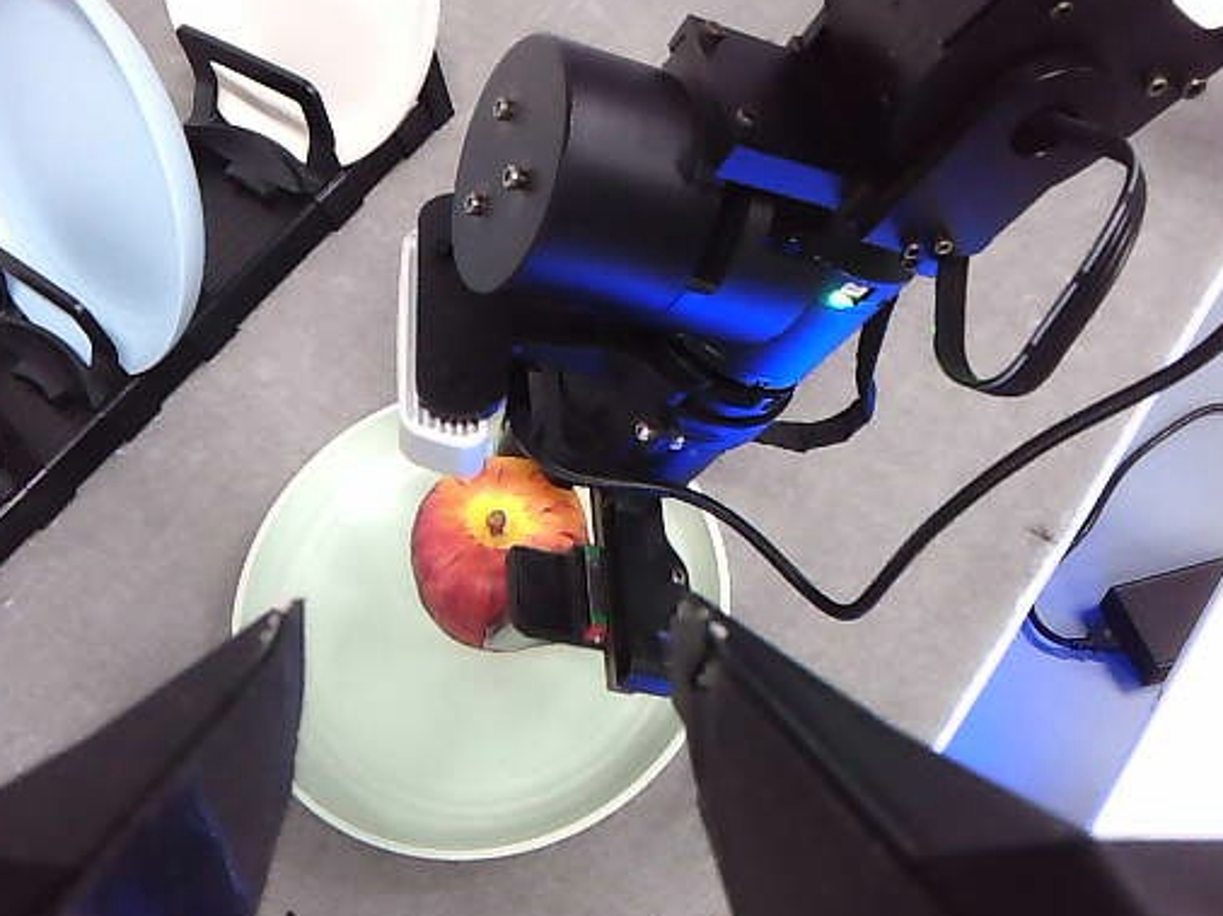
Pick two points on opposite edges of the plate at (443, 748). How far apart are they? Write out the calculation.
Actual size ≈ 18.0 cm
Edges: (267, 518), (564, 836)
Size in the image = √((564 - 267)² + (836 - 518)²) = 435 px
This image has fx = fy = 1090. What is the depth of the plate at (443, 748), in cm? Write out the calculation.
Depth = focal length × actual size / size in the image = 1090 × 18.0 / 435 = 45.1 cm
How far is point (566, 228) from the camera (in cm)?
21.8
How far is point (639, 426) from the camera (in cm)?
27.4
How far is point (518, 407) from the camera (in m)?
0.28
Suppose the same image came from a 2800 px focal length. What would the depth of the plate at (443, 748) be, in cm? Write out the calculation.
Depth = focal length × actual size / size in the image = 2800 × 18.0 / 435 = 115.9 cm
